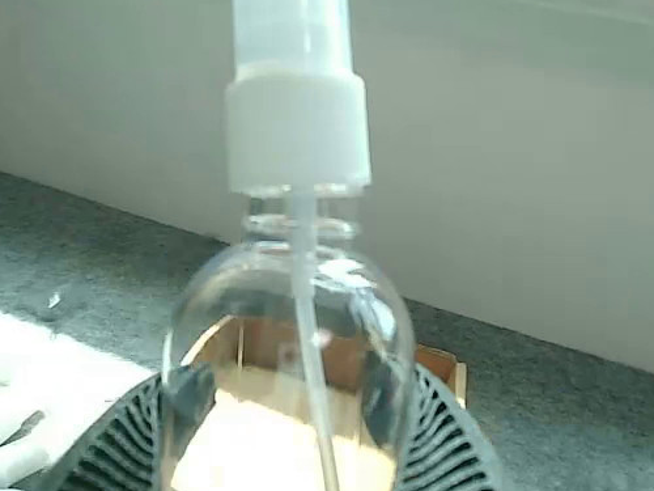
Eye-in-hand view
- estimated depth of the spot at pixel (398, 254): 49.4 centimetres
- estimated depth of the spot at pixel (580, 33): 39.2 centimetres
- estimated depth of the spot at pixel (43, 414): 31.9 centimetres
